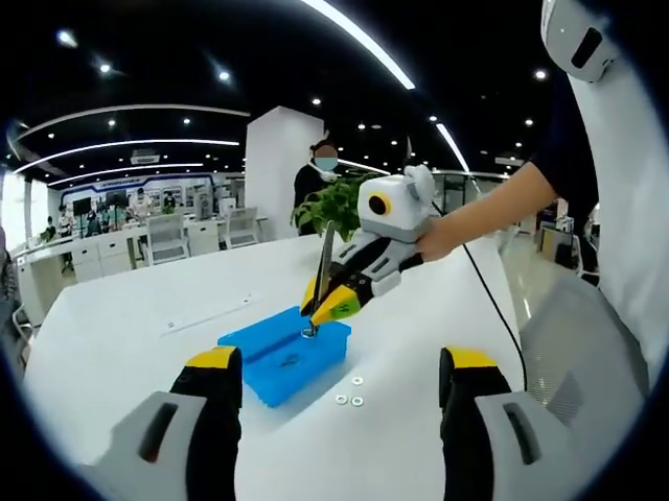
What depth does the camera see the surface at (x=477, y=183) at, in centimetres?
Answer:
470.0cm.
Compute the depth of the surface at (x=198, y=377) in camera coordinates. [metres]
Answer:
0.067m.
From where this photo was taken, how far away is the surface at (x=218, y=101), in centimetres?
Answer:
265.3cm.
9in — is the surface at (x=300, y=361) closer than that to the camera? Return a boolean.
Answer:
False
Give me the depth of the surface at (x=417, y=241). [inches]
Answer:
9.8in.
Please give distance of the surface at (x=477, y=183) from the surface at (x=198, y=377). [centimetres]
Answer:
616.7cm.
